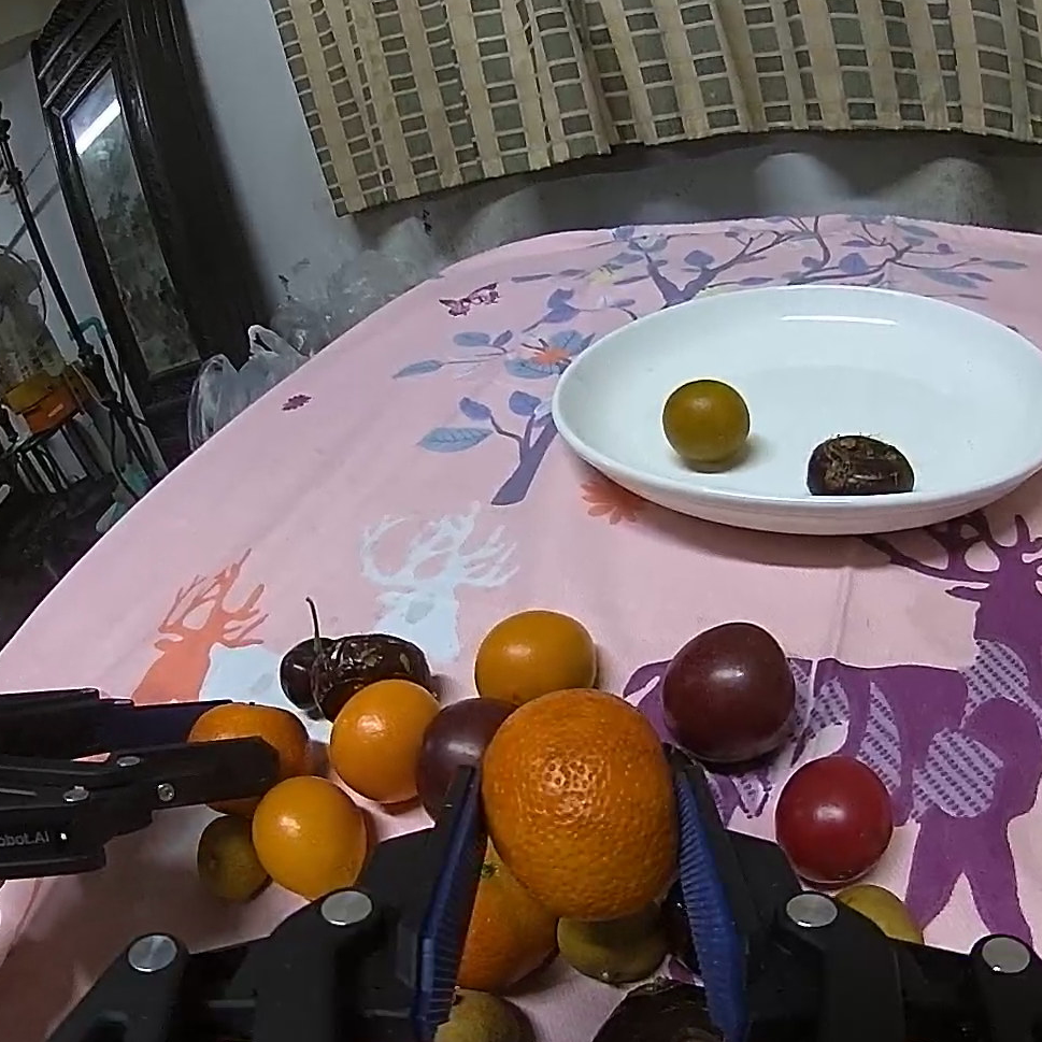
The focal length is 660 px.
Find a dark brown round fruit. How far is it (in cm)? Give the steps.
Location: (729, 693)
Endpoints: (712, 628), (745, 761)
Apparent size = sqrt((745 - 712)**2 + (761 - 628)**2) = 137 px
True size ~ 3.8 cm
Distance = focal length * true size / apparent size = 660 * 3.8 / 137 = 18.3 cm
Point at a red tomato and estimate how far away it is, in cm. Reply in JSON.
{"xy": [831, 814], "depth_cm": 14.4}
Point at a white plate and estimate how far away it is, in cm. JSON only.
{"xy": [927, 377], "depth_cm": 30.6}
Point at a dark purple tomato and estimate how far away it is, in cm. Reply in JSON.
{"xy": [455, 741], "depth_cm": 17.2}
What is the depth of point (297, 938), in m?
0.067
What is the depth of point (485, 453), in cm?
35.6
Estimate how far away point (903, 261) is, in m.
0.439
